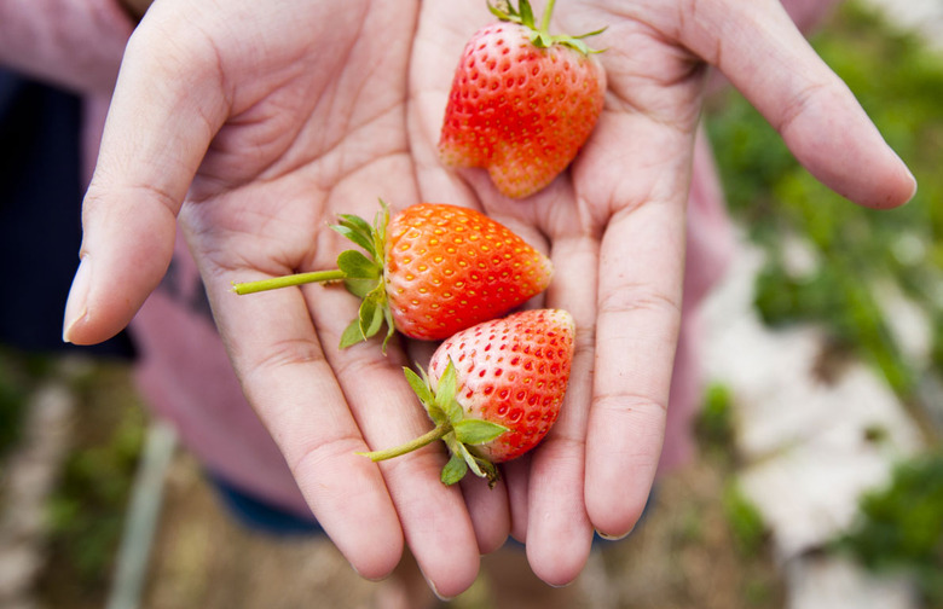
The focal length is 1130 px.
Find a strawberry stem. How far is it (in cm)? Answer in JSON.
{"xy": [288, 280], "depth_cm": 22.3}
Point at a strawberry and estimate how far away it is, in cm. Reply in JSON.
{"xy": [427, 271], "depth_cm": 22.6}
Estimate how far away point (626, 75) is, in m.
0.251
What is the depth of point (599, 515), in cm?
21.1
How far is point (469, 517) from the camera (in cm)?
21.7
